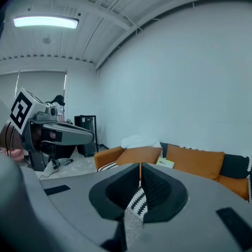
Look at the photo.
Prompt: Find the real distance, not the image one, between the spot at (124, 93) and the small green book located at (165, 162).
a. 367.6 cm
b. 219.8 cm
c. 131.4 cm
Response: c

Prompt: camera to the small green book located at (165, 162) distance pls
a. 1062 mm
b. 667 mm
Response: b

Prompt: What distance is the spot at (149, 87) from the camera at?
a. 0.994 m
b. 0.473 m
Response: a

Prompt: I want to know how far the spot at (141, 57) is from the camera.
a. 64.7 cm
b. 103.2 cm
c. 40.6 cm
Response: b

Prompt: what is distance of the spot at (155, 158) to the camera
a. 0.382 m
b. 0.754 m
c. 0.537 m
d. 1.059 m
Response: b

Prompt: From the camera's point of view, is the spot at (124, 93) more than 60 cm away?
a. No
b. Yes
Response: b

